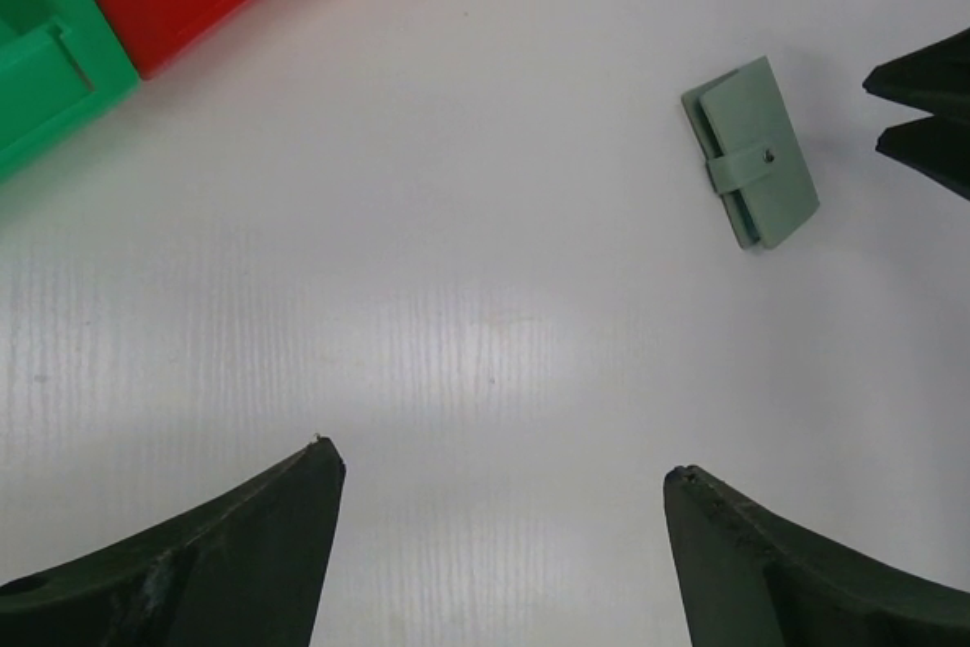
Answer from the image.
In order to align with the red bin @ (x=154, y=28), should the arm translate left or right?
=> Left.
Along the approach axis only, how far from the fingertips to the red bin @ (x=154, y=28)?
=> 5.8 in.
